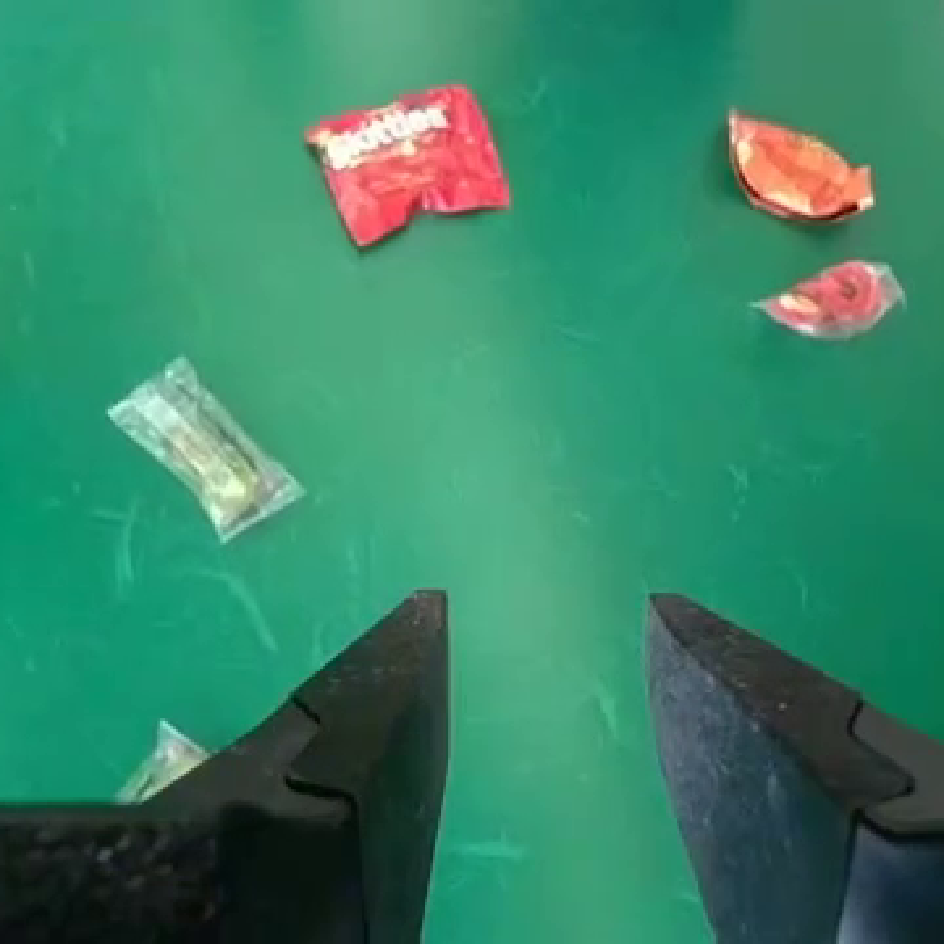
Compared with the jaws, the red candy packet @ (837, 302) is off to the right.
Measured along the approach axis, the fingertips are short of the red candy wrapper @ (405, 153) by 32 centimetres.
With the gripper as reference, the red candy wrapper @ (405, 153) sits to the left.
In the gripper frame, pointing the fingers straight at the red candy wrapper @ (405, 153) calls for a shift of 4 centimetres left and 6 centimetres up.
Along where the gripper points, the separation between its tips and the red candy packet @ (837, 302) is 29 centimetres.
